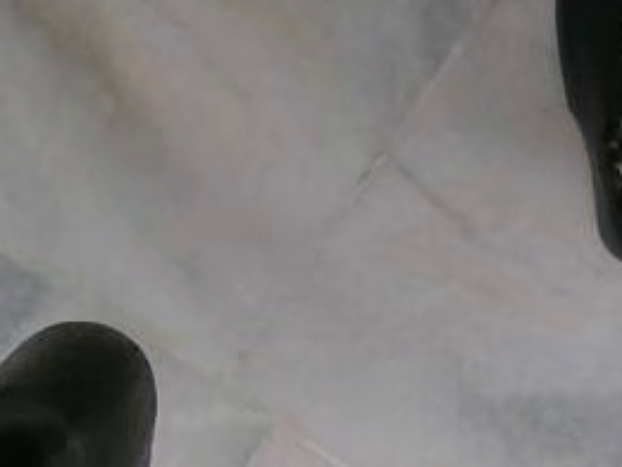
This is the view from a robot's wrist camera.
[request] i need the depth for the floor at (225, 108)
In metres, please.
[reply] Its depth is about 0.608 m.
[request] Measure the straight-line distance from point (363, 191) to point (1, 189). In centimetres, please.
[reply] Roughly 23.5 cm in a straight line.
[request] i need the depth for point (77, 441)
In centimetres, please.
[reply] 8.0 cm from the camera.
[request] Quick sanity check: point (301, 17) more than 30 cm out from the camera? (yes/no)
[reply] Yes
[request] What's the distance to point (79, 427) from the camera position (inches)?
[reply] 3.2 in.
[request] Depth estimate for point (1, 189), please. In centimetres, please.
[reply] It's 64.3 cm away.
